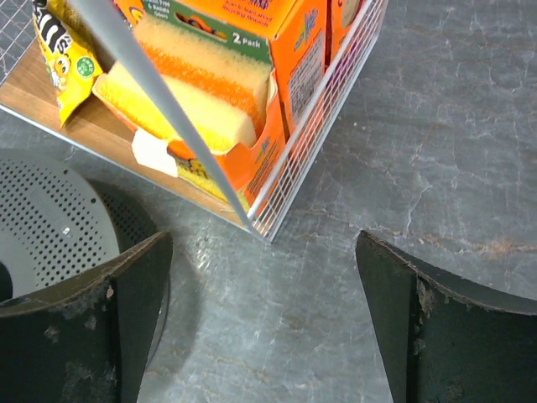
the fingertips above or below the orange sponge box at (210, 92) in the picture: below
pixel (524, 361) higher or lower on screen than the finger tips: lower
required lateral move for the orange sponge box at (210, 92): left
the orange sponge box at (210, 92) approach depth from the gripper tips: 1.6 inches
